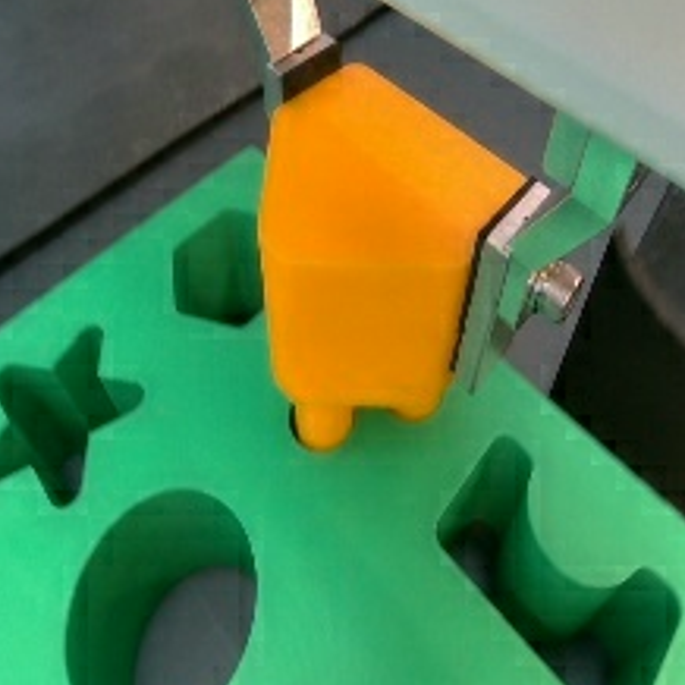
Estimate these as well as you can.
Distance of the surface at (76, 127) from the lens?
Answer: 29.1 cm.
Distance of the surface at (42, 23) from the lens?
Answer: 28.1 cm.
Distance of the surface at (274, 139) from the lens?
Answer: 12.8 cm.
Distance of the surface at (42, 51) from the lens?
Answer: 28.2 cm.
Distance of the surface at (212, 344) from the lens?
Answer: 18.1 cm.
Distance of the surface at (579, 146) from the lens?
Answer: 9.6 cm.
